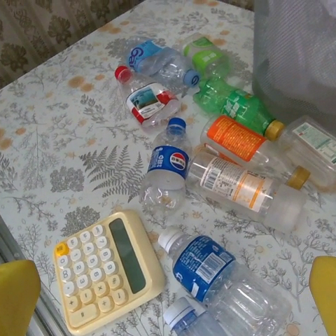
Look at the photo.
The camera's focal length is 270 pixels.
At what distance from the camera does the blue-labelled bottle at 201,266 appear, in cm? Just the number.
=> 29.2
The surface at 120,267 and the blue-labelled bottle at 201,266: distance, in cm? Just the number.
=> 11.6
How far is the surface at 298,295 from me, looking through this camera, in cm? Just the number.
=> 31.7
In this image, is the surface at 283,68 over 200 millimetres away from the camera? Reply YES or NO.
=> YES
